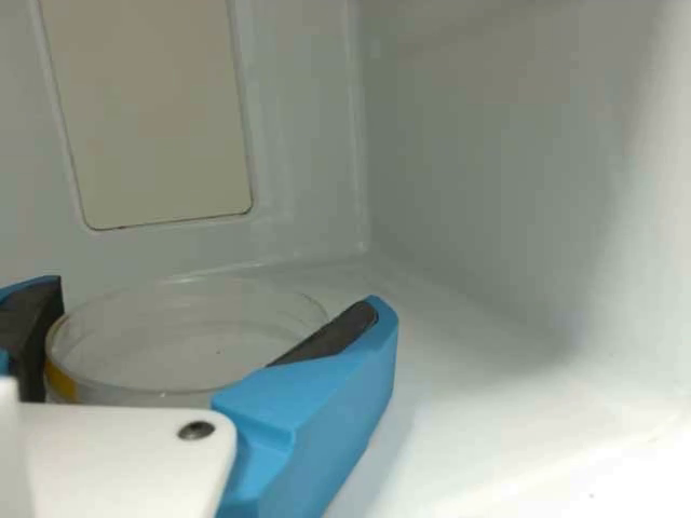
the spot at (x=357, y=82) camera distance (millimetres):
289
